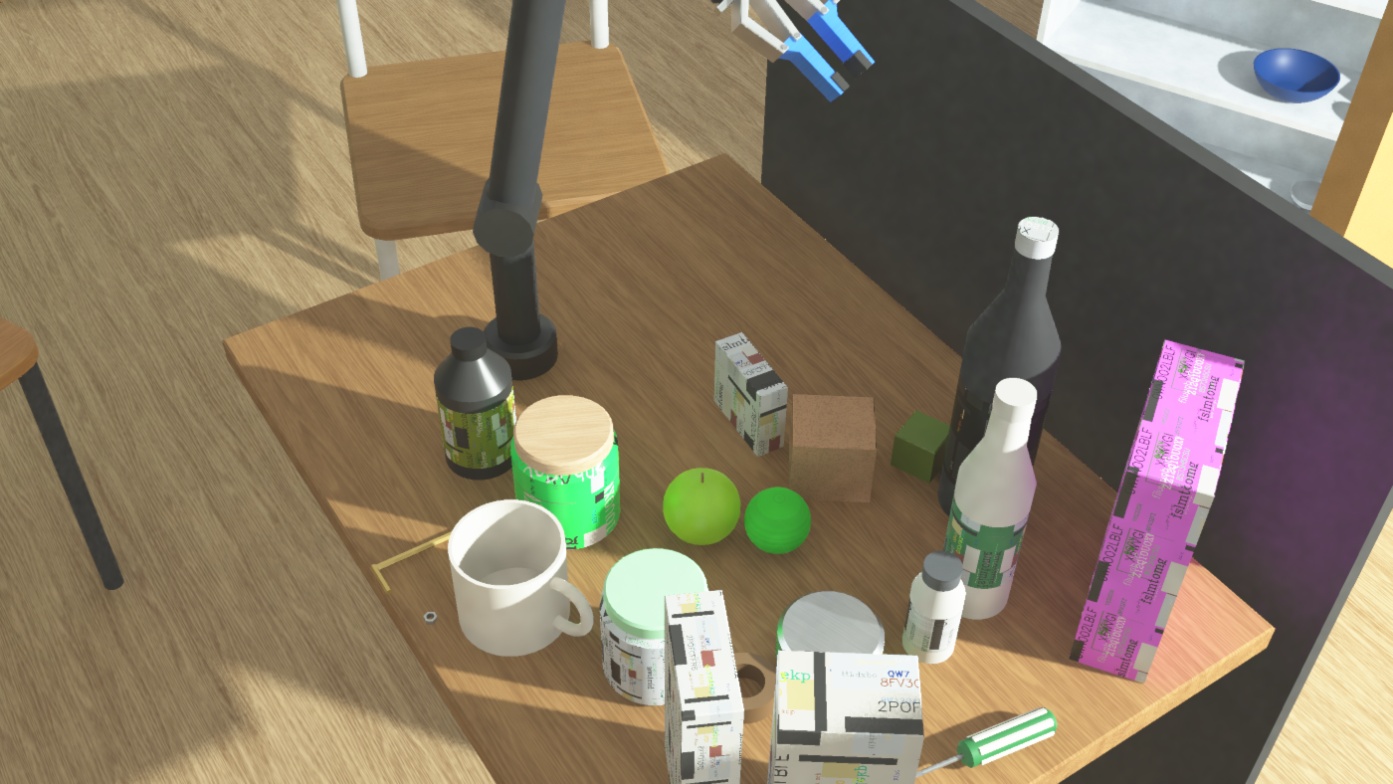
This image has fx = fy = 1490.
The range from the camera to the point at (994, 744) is 112 cm.
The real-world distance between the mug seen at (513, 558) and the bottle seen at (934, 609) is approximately 35 cm.
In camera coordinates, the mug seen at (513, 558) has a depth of 125 cm.
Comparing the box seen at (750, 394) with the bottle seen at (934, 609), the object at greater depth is the box.
